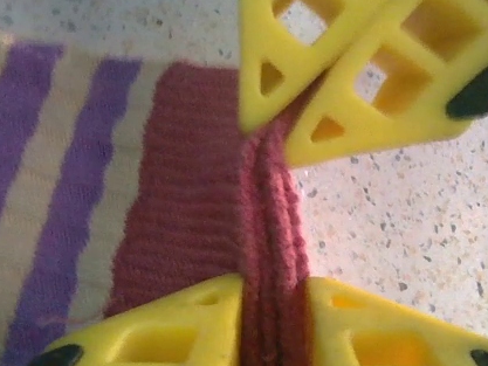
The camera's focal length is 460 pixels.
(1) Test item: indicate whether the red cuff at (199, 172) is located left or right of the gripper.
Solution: Left.
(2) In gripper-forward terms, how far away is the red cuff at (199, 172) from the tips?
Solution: Around 25 mm.
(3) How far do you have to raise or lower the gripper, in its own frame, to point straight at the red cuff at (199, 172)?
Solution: Up 15 mm.
